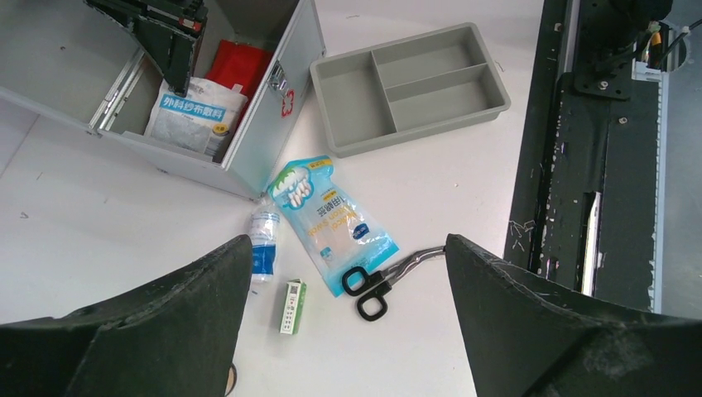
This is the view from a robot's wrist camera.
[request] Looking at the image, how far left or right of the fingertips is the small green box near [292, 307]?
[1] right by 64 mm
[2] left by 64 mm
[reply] [2] left by 64 mm
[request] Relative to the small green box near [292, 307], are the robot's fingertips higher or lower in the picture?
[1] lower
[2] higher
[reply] [2] higher
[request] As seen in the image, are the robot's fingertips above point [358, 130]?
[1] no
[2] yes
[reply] [1] no
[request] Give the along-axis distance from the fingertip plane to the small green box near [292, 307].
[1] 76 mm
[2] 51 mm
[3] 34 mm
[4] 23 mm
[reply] [1] 76 mm
